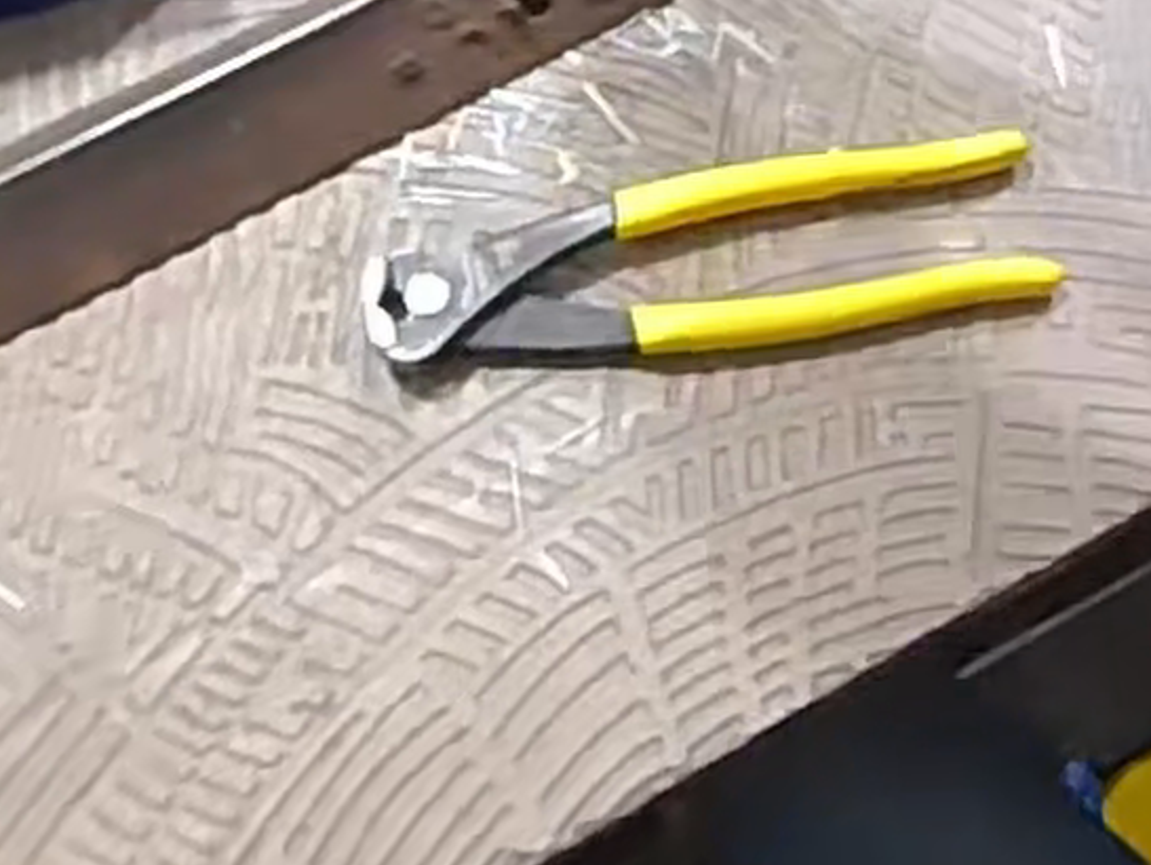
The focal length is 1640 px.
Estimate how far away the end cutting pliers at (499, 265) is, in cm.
40.7
